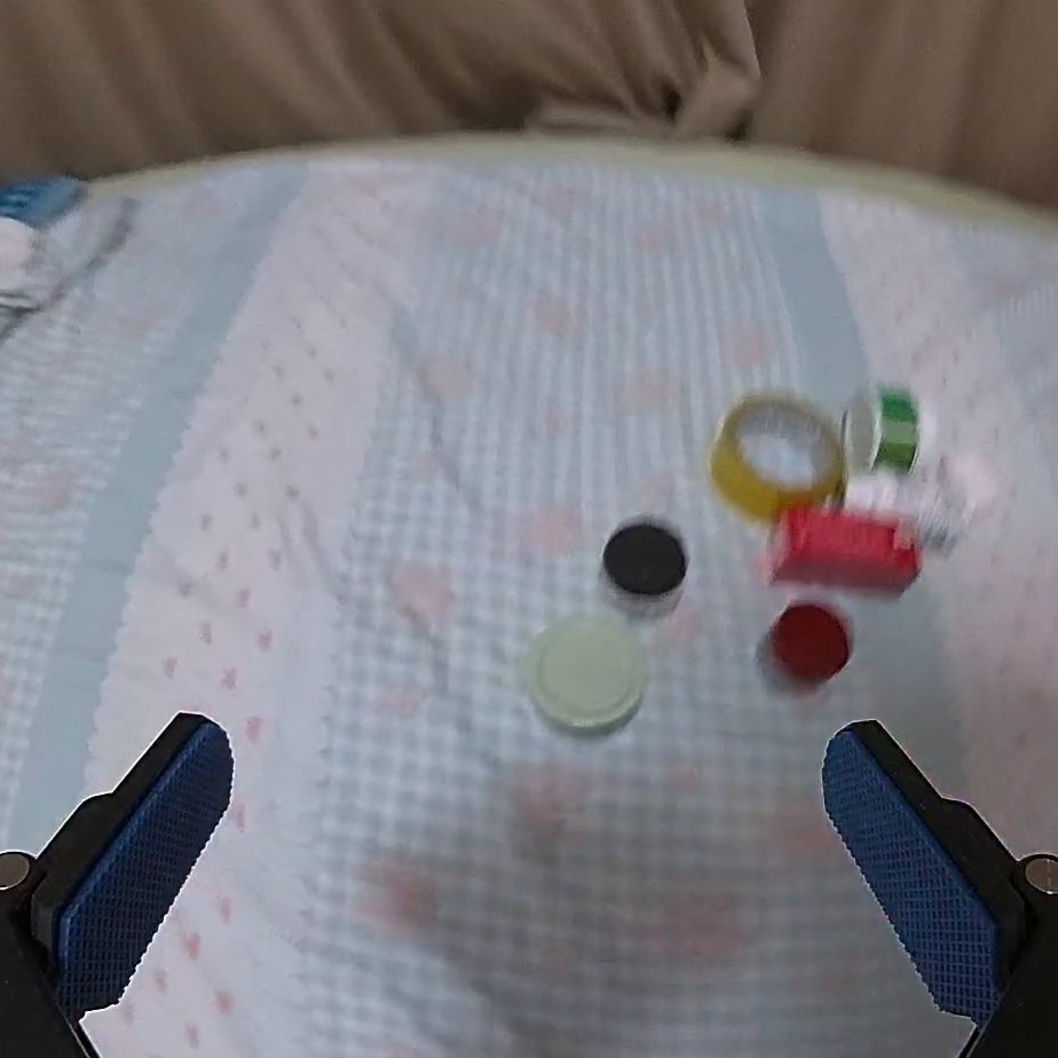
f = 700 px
Explaining to a person looking back at the camera: is the tape roll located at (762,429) on their right or left relative to the pale green lid?
left
Which direction, as seen by the camera, would carry the pale green lid away from the tape roll rather than toward it: left or right?
left
Treating the picture as a map oriented with north at the top, which is further south: the tape roll or the pale green lid?
the pale green lid
If the photo is revealed on screen with a downward wipe, which of the tape roll or the pale green lid shows up first?
the tape roll
